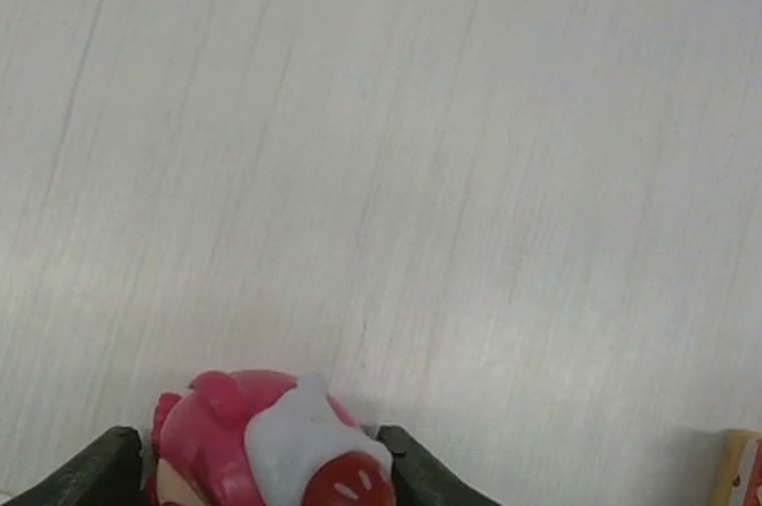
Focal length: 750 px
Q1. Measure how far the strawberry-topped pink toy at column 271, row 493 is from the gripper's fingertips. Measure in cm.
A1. Roughly 4.5 centimetres.

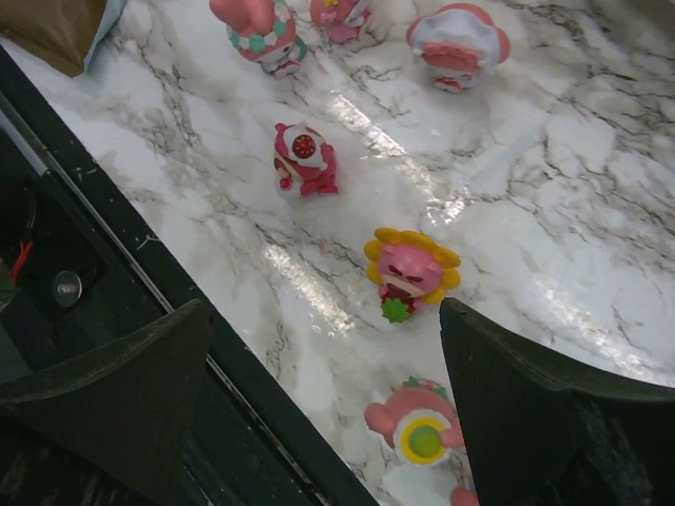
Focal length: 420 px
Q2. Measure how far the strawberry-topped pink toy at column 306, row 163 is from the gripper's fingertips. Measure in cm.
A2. Roughly 12.1 centimetres.

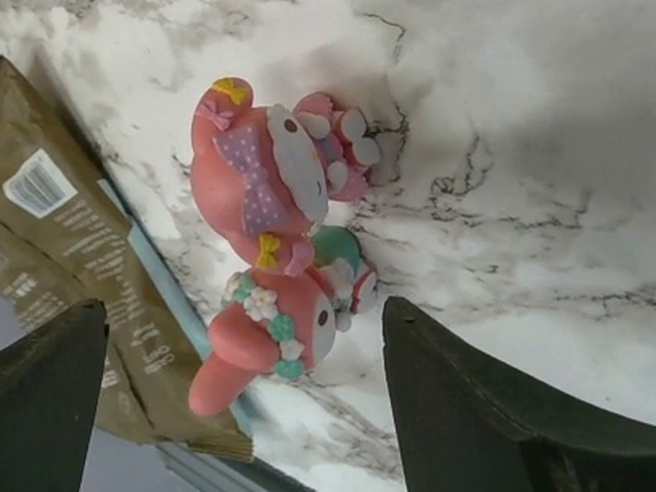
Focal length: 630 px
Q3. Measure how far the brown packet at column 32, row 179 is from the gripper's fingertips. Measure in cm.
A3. Roughly 26.6 centimetres.

